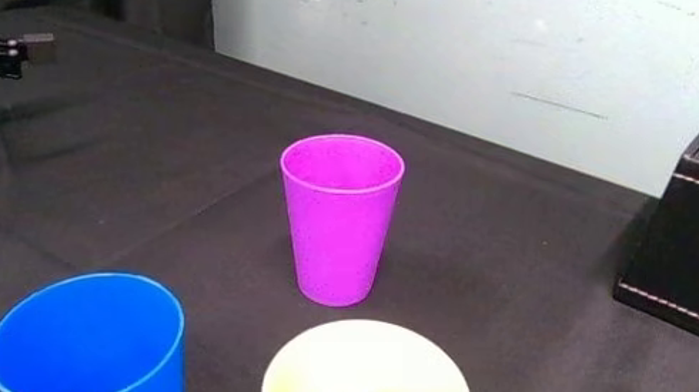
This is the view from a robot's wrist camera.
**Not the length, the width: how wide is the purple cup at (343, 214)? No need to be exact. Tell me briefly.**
Width-wise, the purple cup at (343, 214) comes in at 5 centimetres.

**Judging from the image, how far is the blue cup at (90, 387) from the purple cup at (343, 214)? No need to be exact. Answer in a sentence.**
Measured point to point, the blue cup at (90, 387) and the purple cup at (343, 214) are 14 centimetres apart.

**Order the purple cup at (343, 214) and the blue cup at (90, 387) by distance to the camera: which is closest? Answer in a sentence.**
Of the purple cup at (343, 214) and the blue cup at (90, 387), the camera is closer to the blue cup.

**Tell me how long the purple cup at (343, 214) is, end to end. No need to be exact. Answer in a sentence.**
Measured along its longest side, the purple cup at (343, 214) is about 10 centimetres.

